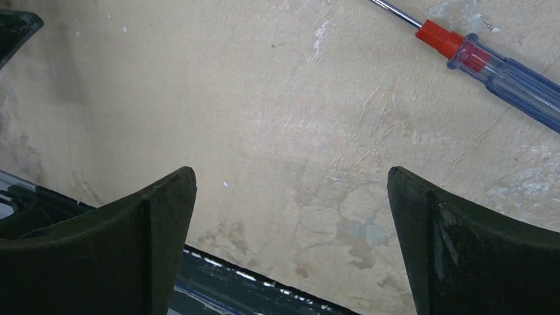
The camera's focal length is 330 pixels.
### Must the end effector translate rightward to align with the screwdriver?
yes

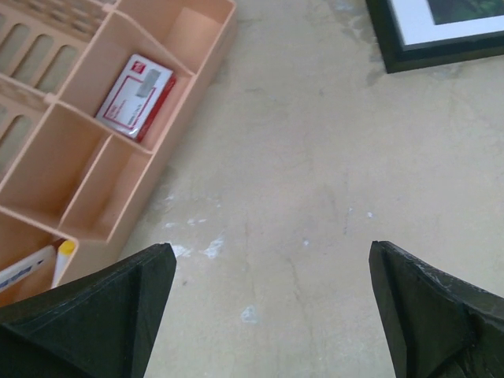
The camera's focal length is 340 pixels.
### Must the end effector translate rightward to align with the small red-and-white box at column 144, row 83?
no

